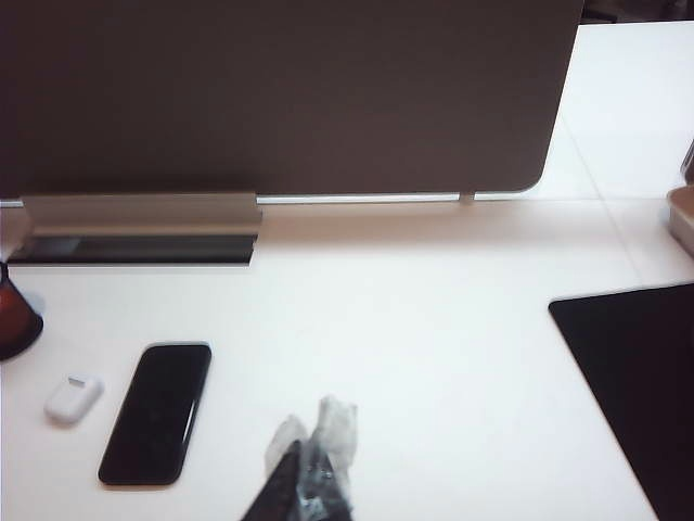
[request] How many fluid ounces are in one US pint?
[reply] There are 16 fluid ounces in one US pint.
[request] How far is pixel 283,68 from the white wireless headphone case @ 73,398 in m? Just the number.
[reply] 0.46
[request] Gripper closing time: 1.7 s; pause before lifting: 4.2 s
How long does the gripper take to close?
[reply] The gripper takes 1.7 s to close.
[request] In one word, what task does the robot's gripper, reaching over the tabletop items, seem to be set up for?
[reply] Grasping
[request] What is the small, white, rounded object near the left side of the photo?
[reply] It looks like a wireless earbud case.
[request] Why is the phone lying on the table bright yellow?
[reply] It isn't yellow; it's black.
